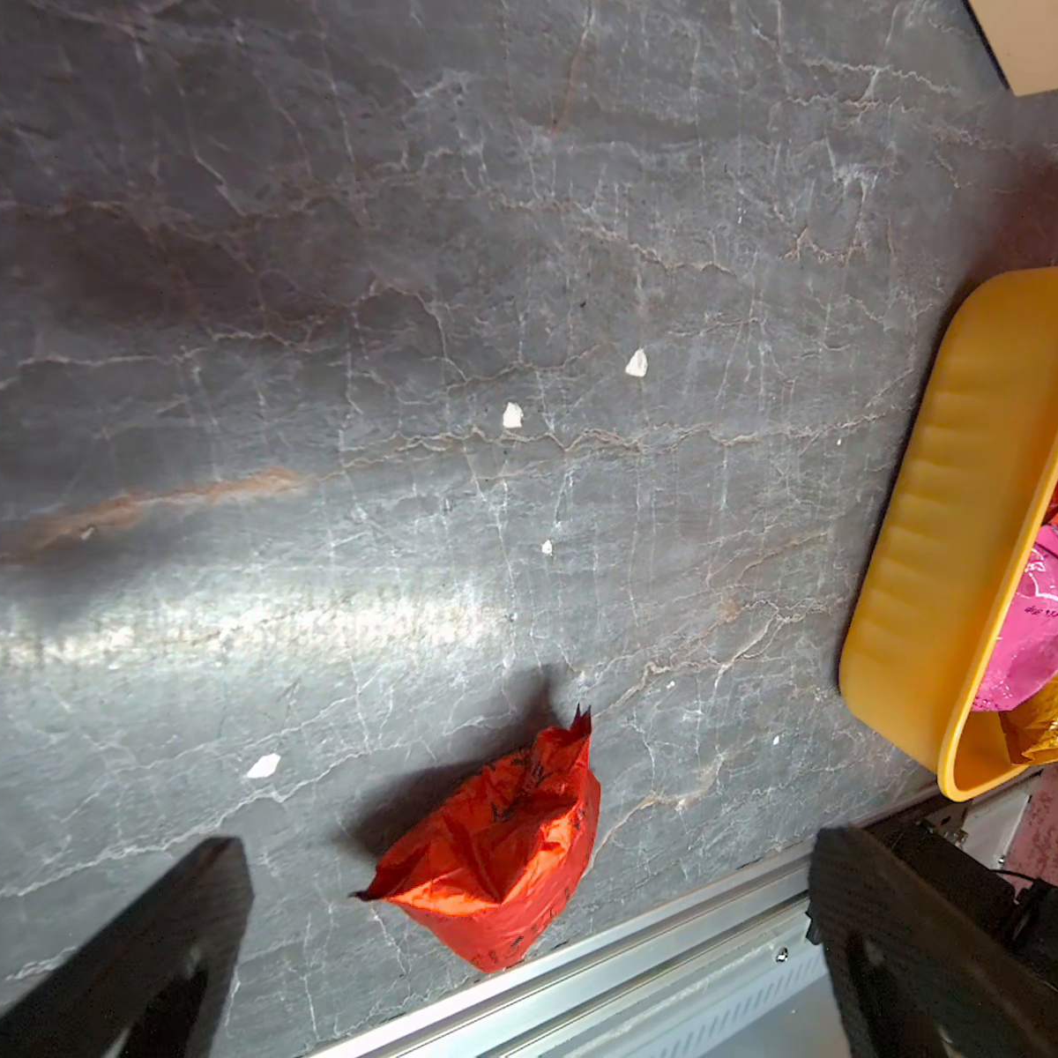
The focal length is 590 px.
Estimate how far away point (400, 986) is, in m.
0.217
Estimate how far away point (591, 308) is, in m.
0.178
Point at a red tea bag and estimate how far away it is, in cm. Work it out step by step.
Pixel: (481, 872)
Edge pixels: (456, 791), (573, 891)
Span in the image = sqrt((573 - 456)**2 + (891 - 791)**2) = 154 px
True span ~ 4.9 cm
Depth = focal length * true span / span in the image = 590 * 4.9 / 154 = 18.8 cm
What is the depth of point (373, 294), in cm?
14.5
